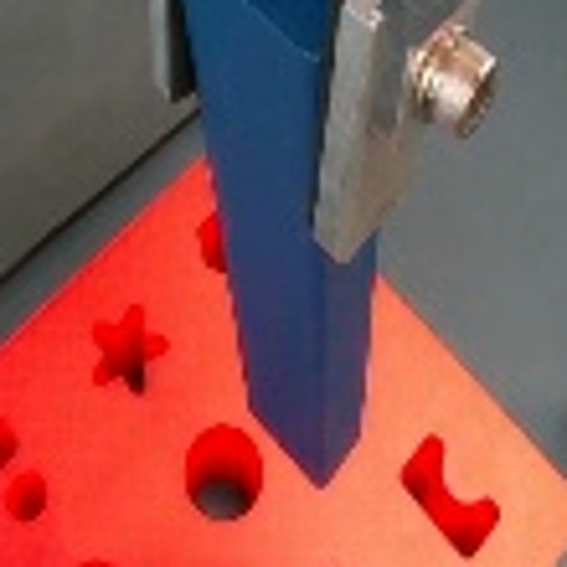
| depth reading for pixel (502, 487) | 37 centimetres |
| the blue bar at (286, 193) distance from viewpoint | 16 centimetres |
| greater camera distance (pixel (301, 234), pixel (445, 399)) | Pixel (445, 399) |
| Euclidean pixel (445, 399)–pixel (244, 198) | 23 centimetres |
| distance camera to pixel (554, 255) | 48 centimetres |
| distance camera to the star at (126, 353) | 40 centimetres |
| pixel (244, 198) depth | 18 centimetres |
